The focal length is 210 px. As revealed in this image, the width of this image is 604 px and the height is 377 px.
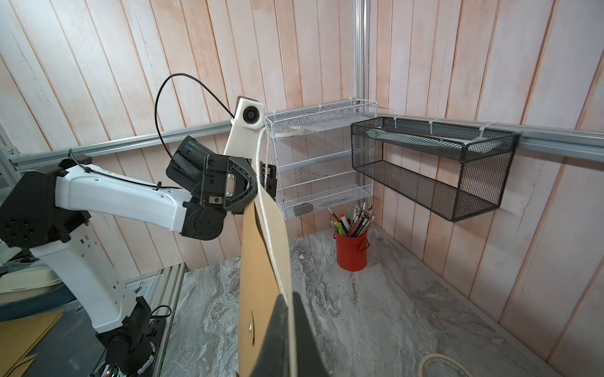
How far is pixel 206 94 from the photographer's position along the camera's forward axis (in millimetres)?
642

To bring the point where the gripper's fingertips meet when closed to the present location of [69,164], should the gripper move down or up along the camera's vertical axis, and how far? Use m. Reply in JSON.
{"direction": "up", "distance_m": 0.080}

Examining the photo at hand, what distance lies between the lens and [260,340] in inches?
3.88

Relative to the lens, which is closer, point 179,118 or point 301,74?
point 179,118

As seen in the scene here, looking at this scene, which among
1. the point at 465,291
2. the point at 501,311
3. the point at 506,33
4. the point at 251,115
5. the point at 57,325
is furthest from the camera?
the point at 57,325

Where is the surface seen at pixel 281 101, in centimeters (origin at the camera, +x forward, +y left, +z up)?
(70.3, 3.0, 26.4)

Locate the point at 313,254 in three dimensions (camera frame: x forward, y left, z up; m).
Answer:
(0.721, -0.079, -0.218)

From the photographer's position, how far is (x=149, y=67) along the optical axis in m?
0.58

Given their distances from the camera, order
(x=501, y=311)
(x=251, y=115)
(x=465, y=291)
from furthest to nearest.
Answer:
(x=465, y=291) > (x=501, y=311) > (x=251, y=115)

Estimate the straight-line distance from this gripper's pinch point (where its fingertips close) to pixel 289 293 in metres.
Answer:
0.01

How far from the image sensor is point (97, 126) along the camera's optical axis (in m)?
0.59

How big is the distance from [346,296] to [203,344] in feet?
1.22

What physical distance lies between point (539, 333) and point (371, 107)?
628 mm

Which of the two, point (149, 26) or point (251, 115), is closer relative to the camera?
point (251, 115)

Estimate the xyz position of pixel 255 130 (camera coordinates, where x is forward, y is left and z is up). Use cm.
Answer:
(28.1, 4.6, 6.9)

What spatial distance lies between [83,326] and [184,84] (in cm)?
69.8

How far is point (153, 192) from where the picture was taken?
0.34m

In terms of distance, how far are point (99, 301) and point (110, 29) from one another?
602 millimetres

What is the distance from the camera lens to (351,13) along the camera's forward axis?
2.233 ft

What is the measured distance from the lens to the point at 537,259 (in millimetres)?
397

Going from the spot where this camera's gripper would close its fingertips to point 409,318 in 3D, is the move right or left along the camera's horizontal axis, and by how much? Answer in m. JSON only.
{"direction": "right", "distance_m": 0.275}

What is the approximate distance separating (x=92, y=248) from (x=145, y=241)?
0.40 metres

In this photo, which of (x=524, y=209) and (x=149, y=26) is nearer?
(x=524, y=209)

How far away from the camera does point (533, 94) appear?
357 mm

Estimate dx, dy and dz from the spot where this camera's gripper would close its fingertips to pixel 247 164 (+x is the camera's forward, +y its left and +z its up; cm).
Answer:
(17.8, 5.6, 7.7)

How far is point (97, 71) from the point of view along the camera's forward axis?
555 millimetres

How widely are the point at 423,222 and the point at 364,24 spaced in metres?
0.61
